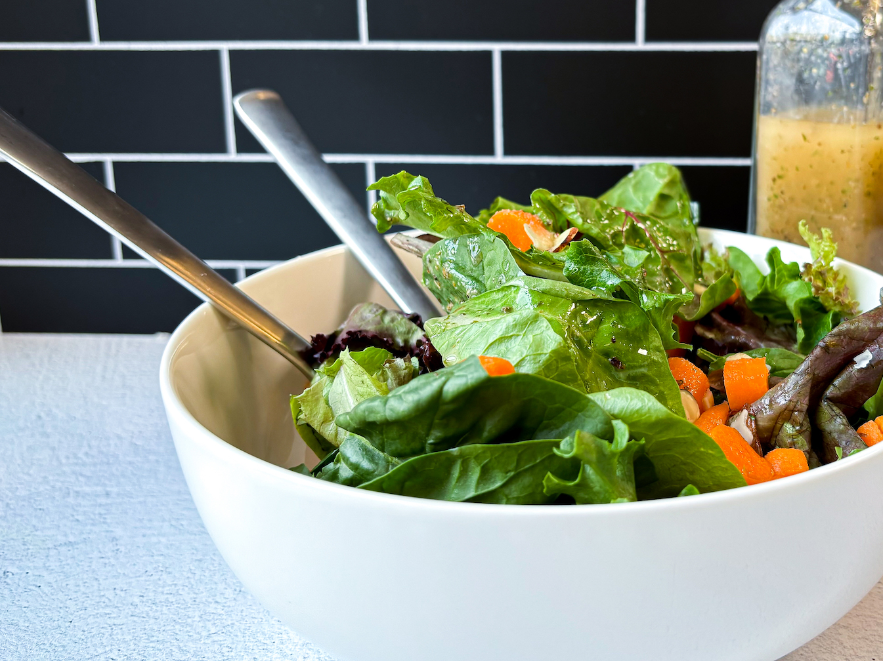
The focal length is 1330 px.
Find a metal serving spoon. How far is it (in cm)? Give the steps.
Location: (330, 197)
Opposite edges: (244, 92), (427, 319)
Size in the image = √((427 - 244)² + (319 - 92)²) = 292 px
Real size ≈ 12.6 cm
Depth = focal length × real size / size in the image = 1330 × 12.6 / 292 = 57.4 cm
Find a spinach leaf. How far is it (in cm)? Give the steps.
Location: (471, 412)
Opposite edges: (336, 419), (601, 408)
Size in the image = √((601 - 336)² + (419 - 408)²) = 265 px
Real size ≈ 7.7 cm
Depth = focal length × real size / size in the image = 1330 × 7.7 / 265 = 38.6 cm
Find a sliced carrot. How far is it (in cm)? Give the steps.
Location: (742, 456)
Opposite edges: (714, 427), (766, 480)
Size in the image = √((766 - 714)² + (480 - 427)²) = 74 px
Real size ≈ 2.5 cm
Depth = focal length × real size / size in the image = 1330 × 2.5 / 74 = 44.9 cm
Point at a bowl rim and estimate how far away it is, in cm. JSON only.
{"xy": [544, 511], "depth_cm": 35.4}
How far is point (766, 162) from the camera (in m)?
0.640
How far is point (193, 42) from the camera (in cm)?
75.3
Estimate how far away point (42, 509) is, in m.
0.547
